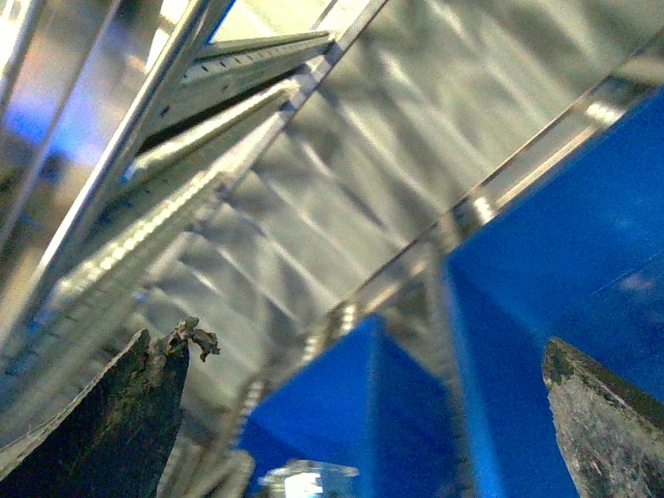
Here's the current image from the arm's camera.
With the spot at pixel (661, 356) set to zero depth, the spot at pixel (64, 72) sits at -21.9 cm.
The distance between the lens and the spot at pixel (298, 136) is 101.5 cm.
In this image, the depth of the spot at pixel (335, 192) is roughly 106.6 cm.
